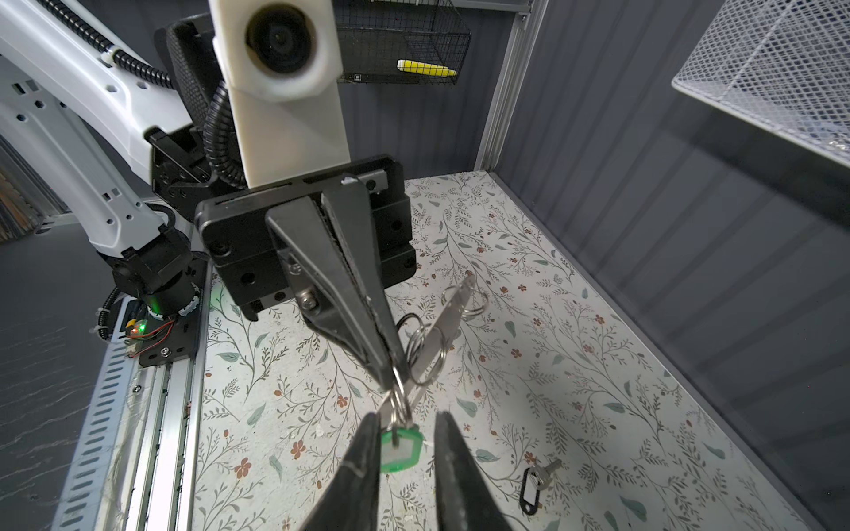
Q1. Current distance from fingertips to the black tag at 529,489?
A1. 38.8 cm

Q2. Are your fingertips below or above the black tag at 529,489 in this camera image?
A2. above

